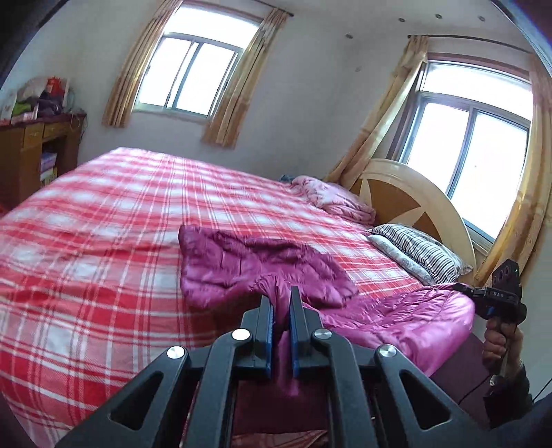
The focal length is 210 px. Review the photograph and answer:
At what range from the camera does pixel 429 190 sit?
1122 mm

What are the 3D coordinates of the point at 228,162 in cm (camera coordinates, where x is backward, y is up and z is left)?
(-226.0, 84.7, 56.7)

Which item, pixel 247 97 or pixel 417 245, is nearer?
pixel 417 245

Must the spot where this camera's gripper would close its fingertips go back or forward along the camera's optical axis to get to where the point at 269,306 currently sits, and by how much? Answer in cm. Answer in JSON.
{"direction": "back", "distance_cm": 2.8}

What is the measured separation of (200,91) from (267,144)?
1.04 m

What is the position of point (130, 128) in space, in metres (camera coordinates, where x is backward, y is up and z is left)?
(-1.640, 1.166, 1.582)

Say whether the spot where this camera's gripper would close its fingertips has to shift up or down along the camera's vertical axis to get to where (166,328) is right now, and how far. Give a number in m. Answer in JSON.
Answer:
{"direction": "down", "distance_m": 0.101}

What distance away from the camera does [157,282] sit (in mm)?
334

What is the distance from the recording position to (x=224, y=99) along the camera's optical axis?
71.51 inches

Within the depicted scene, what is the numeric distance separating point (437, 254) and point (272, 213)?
33.59 inches

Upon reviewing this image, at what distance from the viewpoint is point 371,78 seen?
65.07 inches

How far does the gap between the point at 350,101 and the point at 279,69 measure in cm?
90.8

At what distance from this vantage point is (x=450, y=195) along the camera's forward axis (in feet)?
3.76

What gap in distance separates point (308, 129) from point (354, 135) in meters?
0.72

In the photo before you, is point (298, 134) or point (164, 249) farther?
point (298, 134)

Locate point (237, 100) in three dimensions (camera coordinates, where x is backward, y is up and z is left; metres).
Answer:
(-1.881, 1.448, 0.430)

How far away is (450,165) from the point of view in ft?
3.69

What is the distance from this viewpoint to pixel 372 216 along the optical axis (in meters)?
1.49

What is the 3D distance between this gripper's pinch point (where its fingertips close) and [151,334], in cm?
23.5

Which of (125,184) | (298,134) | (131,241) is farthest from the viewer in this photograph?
(298,134)

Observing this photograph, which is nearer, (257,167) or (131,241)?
(131,241)

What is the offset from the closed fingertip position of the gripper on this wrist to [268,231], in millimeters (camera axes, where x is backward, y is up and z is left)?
(-600, 56, 34)

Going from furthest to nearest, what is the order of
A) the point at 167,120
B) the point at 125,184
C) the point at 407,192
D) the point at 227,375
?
1. the point at 167,120
2. the point at 407,192
3. the point at 125,184
4. the point at 227,375

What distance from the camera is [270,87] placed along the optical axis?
6.507ft

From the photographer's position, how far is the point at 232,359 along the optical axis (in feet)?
0.21

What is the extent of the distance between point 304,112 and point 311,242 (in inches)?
84.77

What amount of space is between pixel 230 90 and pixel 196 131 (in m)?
0.57
